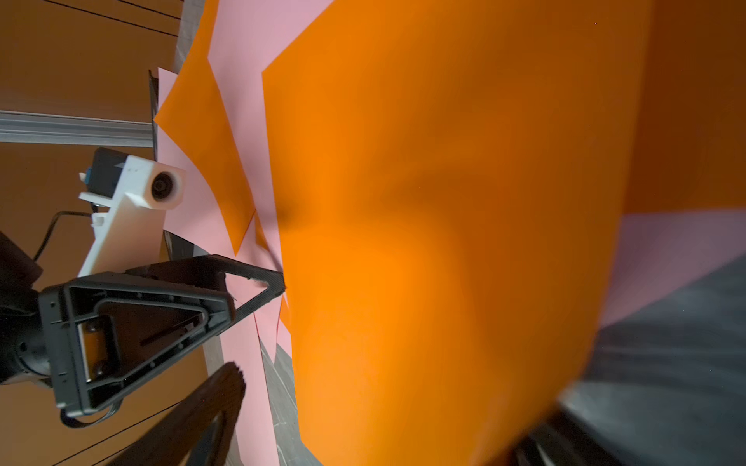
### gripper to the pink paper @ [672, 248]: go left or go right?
right

